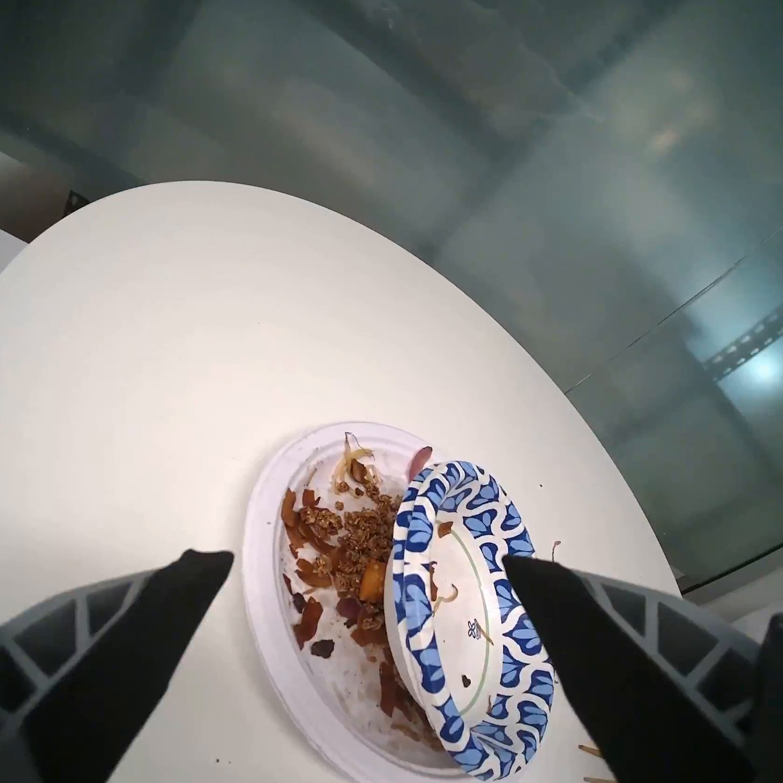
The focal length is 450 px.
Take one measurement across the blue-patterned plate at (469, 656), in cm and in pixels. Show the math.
Physical size: about 16.5 cm
Opposite edges: (439, 463), (491, 779)
Size in the image = sqrt((491 - 439)^2 + (779 - 463)^2) = 320 px
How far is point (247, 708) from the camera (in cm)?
20.4
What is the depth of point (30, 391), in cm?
22.0
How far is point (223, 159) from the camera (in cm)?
75.5
